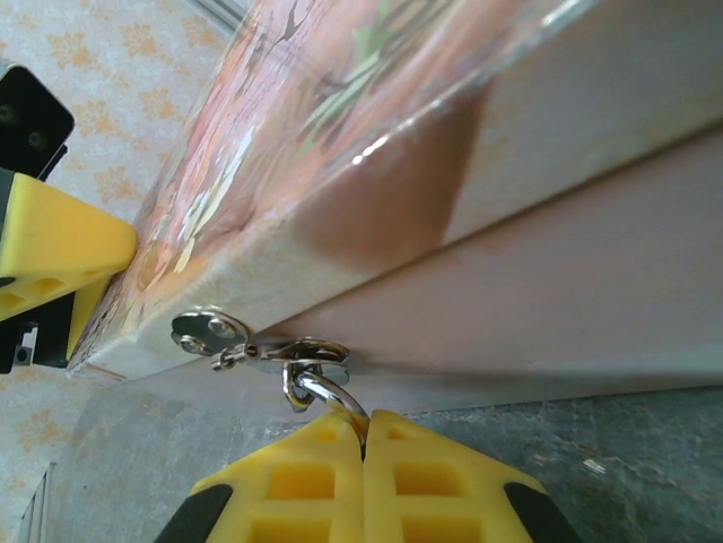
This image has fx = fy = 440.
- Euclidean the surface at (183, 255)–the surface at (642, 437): 98 mm
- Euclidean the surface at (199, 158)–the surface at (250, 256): 80 mm
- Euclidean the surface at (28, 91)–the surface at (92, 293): 96 mm
